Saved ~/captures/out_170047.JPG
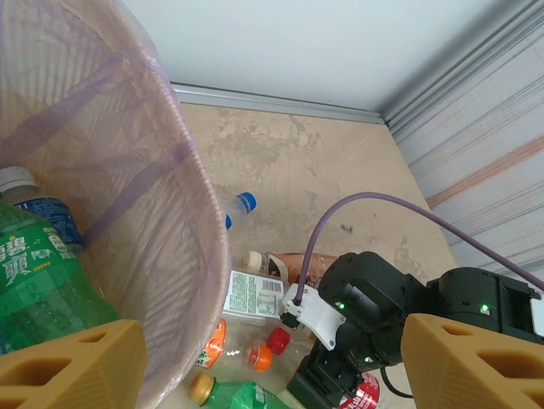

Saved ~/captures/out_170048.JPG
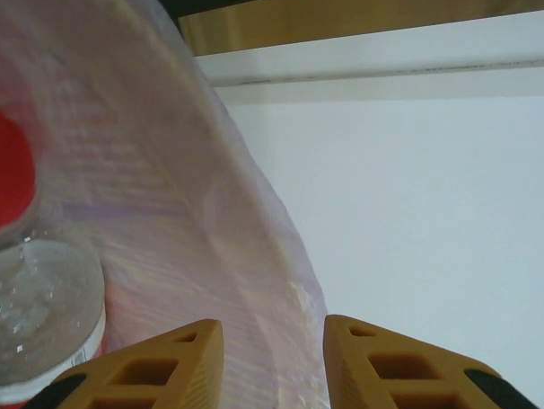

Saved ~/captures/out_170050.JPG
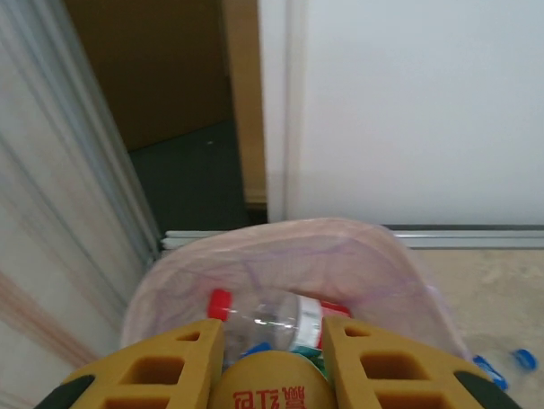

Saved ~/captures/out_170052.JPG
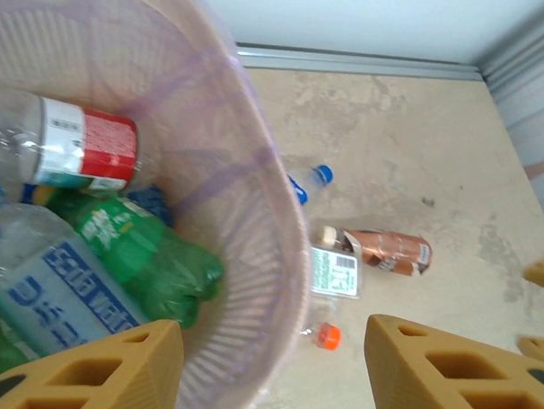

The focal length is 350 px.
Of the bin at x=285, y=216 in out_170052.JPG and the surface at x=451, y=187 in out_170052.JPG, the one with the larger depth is the surface at x=451, y=187 in out_170052.JPG.
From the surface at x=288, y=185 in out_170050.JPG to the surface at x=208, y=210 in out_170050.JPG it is 1110 mm.
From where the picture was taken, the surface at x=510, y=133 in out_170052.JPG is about 856 mm away.
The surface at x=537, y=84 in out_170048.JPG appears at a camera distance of 285 mm.
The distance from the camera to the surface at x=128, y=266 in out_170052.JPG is 237 mm.
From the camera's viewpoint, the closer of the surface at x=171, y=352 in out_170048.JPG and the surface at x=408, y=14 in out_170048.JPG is the surface at x=171, y=352 in out_170048.JPG.
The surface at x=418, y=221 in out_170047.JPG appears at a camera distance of 816 mm.
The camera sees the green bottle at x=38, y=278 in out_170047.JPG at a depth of 211 mm.
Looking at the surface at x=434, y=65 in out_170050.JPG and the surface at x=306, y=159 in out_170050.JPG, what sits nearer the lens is the surface at x=434, y=65 in out_170050.JPG.
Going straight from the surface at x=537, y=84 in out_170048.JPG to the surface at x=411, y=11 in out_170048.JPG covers 119 mm.
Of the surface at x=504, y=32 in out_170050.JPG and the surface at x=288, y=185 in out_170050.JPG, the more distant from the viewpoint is the surface at x=288, y=185 in out_170050.JPG.
